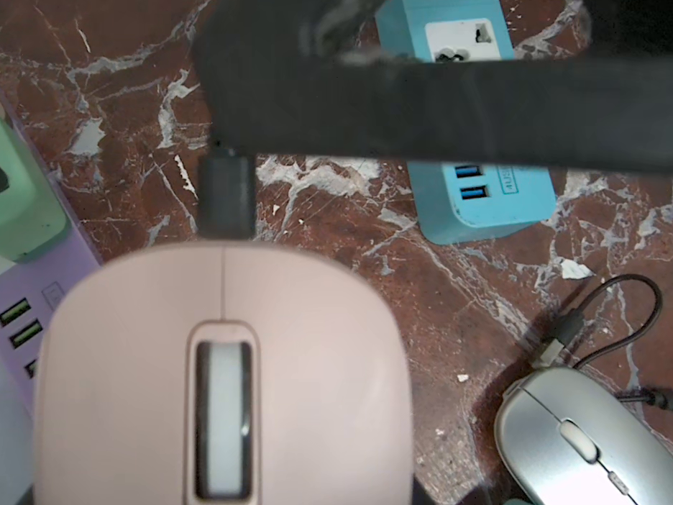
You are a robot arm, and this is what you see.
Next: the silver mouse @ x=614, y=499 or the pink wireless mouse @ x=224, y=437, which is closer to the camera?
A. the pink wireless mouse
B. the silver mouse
A
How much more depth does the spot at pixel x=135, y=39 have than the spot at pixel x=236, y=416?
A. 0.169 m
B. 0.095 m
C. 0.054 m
A
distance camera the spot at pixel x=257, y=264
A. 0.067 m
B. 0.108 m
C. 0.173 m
A
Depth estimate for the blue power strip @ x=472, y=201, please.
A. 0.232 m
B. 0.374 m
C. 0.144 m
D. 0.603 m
A
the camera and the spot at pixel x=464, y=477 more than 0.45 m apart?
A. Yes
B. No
B
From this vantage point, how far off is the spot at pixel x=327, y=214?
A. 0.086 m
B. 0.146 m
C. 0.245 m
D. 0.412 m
C
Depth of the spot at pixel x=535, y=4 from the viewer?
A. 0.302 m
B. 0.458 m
A
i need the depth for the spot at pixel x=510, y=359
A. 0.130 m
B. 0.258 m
B
